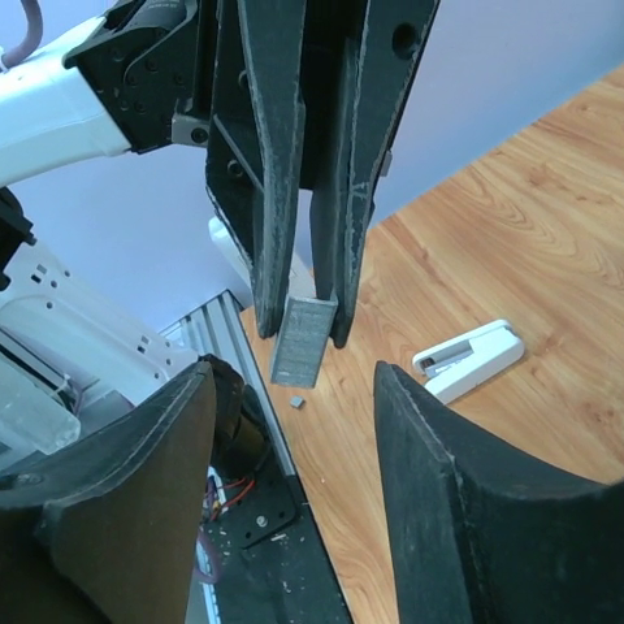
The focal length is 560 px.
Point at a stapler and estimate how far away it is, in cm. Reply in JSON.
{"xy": [469, 358], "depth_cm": 54.8}
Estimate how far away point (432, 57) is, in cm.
74.3
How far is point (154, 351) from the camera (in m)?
0.498
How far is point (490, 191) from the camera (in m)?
0.729
